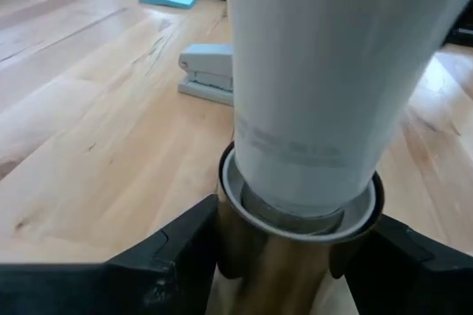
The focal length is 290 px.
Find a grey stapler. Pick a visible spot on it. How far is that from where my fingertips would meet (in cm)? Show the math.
Where the fingertips would meet: at (277, 210), depth: about 11.0 cm
Grey stapler: at (205, 60), depth: about 20.8 cm
Forward = object depth - fingertip depth = 20.8 - 11.0 = 9.8 cm
Right of the fingertips: about -4.4 cm
Down from the fingertips: about -9.2 cm
Distance = sqrt(forward^2 + right^2 + down^2) = sqrt(9.8^2 + (-4.4)^2 + (-9.2)^2) = 14.1 cm
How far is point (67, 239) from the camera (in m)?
0.123
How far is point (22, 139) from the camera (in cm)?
16.4
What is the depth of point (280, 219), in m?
0.070
